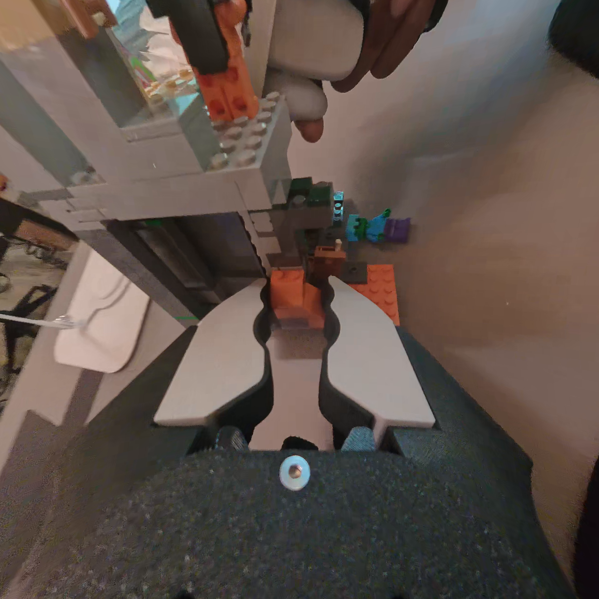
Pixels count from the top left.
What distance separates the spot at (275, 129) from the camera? 8.6 cm
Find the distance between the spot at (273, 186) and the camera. 8.3 cm
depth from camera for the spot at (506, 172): 16.6 cm
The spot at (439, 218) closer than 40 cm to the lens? Yes
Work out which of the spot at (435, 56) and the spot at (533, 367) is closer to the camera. The spot at (533, 367)
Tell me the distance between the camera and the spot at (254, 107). 8.8 cm
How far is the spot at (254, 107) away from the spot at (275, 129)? 1.2 cm
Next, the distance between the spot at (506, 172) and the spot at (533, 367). 12.5 cm
